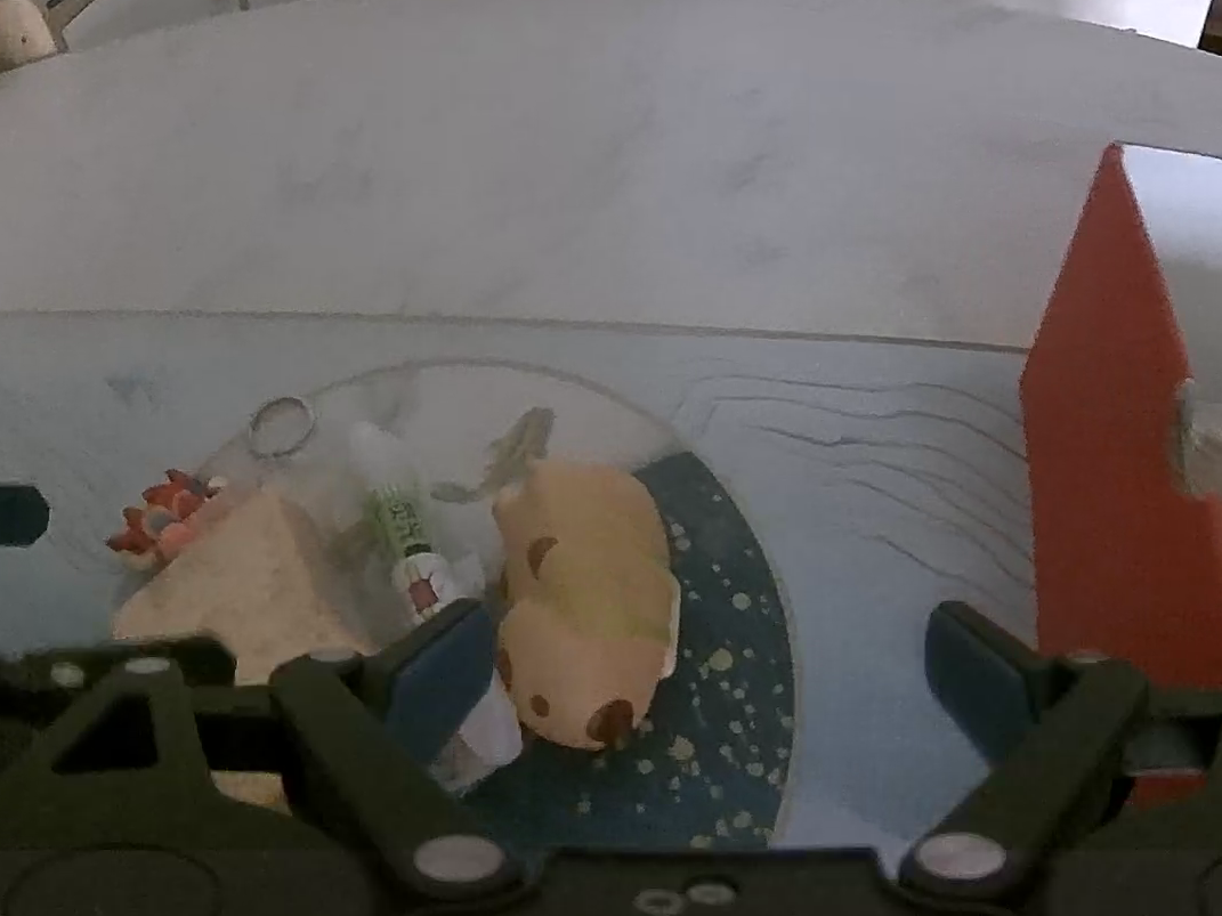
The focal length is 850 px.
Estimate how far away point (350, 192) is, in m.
0.376
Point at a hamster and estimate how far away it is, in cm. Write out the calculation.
Pixel: (584, 596)
Edges: (584, 463), (593, 751)
Span in the image = √((593 - 584)² + (751 - 463)²) = 288 px
Actual span ≈ 7.6 cm
Depth = focal length × actual span / span in the image = 850 × 7.6 / 288 = 22.4 cm
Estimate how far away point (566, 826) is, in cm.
21.1
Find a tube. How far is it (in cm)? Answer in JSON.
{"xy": [407, 533], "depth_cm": 24.9}
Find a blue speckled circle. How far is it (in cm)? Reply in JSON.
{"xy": [733, 664], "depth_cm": 23.9}
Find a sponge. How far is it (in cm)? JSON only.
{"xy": [236, 590], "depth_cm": 21.7}
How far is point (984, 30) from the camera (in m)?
0.446
